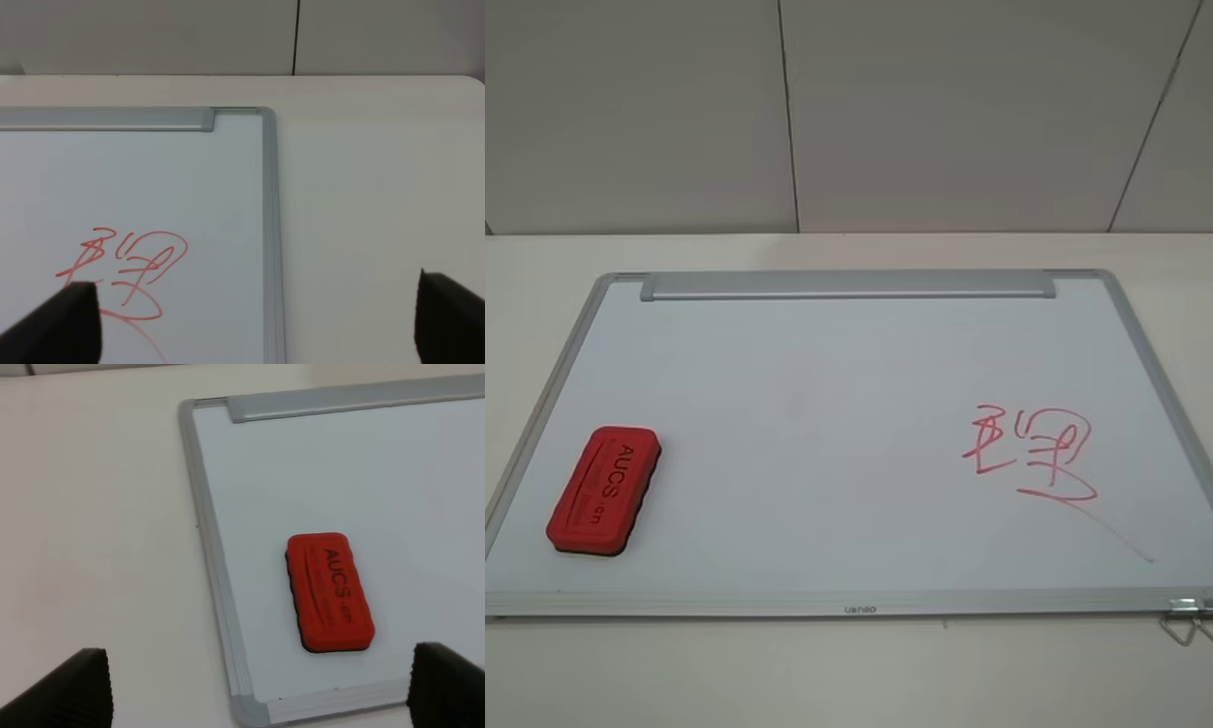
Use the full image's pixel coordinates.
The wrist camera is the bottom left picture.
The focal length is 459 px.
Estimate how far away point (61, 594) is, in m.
0.40
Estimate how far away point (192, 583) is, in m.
0.41
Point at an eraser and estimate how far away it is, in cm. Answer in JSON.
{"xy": [329, 591], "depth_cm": 39.3}
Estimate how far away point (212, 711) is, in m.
0.34
